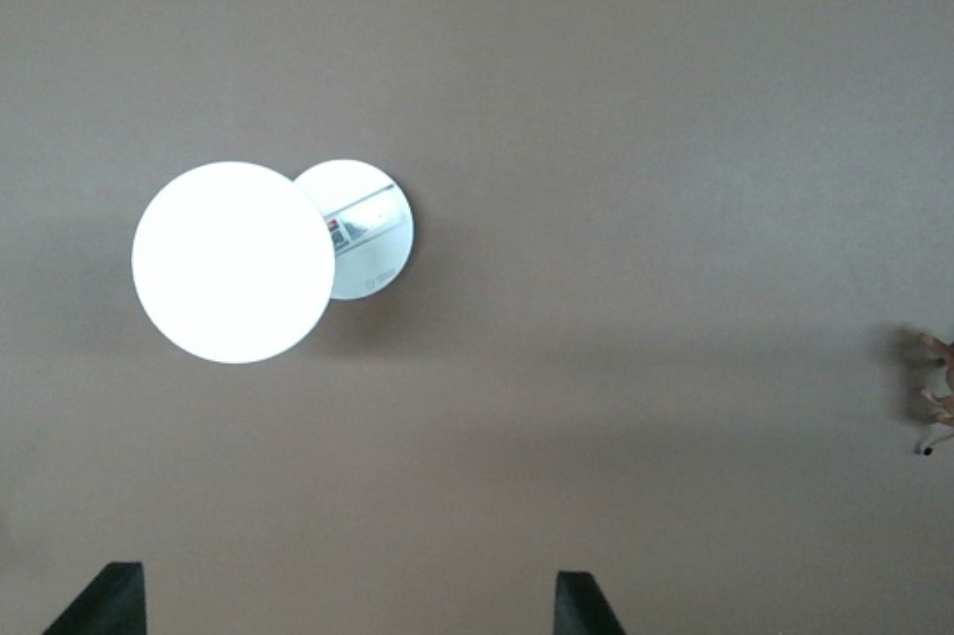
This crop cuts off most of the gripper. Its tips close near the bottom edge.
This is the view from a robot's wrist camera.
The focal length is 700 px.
I'm aiming for the white round disc located at [234, 263]: left or right from here? left
Tool tip moves 30 cm along its heading. Still short of the white round disc located at [234, 263] afterwards? (yes/no) No.
How far is the white round disc located at [234, 263] from the tool's pointing line, up or down, in the wrist camera image (cm)? up 9.0
